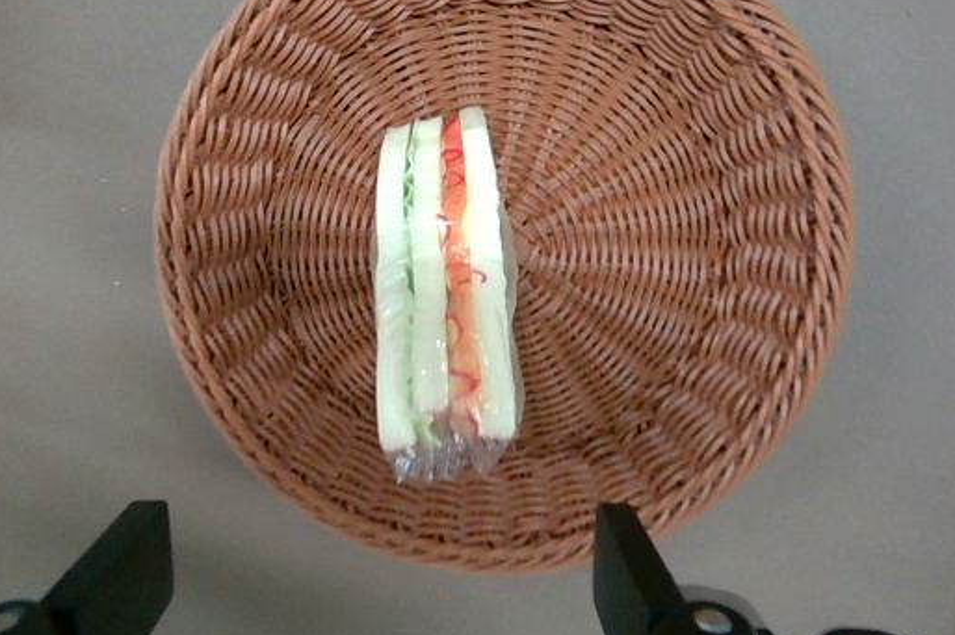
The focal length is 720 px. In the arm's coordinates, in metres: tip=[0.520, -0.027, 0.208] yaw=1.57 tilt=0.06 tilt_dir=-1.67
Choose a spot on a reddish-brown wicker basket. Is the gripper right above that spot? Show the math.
Reddish-brown wicker basket: at (673, 179)
Where the gripper would land: (420, 396)
Error right in the picture ≈ 0.109 m
Error up in the picture ≈ 0.070 m
Picture right, in the arm's axes = (cos(yaw), sin(yaw)) = (cos(1.57), sin(1.57)) = (0.001, 1.000)
Picture up, in the arm's axes = (-sin(yaw), cos(yaw)) = (-1.000, 0.001)
Move = error right × picture right + error up × picture up = 0.109 × (0.001, 1.000) + 0.070 × (-1.000, 0.001) = (-0.070, 0.109) m
Goal = tip + move = (0.520, -0.027) + (-0.070, 0.109) = (0.450, 0.082) m
Distance to move = √((-0.070)² + 0.109²) = 0.130 m
Lined up (within 0.02 m)? 0.130 ≥ 0.02, so no
